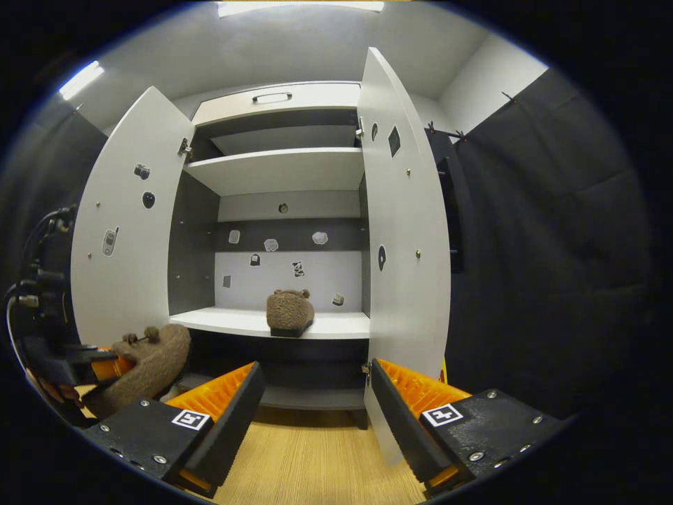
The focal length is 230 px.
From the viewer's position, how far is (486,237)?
0.85 meters

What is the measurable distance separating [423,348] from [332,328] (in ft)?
0.98

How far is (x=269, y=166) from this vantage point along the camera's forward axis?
54.2 cm

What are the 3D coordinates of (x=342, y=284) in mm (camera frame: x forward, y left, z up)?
(725, -21, -118)

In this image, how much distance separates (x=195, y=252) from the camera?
0.56 m

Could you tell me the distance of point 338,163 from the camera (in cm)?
55.2

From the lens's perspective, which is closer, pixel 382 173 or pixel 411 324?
pixel 411 324

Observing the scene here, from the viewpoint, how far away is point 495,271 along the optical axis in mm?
788

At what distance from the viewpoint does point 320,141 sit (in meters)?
0.66

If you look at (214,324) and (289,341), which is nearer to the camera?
(214,324)

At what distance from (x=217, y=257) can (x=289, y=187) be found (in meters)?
0.38

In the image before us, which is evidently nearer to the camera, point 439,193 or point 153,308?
point 439,193

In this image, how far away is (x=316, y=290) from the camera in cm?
71.9

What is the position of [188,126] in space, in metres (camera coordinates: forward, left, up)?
(0.428, 0.397, 0.407)

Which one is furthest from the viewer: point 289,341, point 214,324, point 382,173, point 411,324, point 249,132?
point 289,341

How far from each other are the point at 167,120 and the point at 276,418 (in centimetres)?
92.1

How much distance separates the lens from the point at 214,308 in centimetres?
62.6

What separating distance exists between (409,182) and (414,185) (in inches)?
0.67

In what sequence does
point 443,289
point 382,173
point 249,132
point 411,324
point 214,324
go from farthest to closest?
point 249,132 > point 214,324 > point 382,173 > point 411,324 > point 443,289

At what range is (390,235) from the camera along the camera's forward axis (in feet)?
1.03

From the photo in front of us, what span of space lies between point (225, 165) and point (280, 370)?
67.5cm

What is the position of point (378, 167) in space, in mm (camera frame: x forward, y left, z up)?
(361, -76, 166)

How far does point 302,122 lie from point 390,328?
0.62 metres
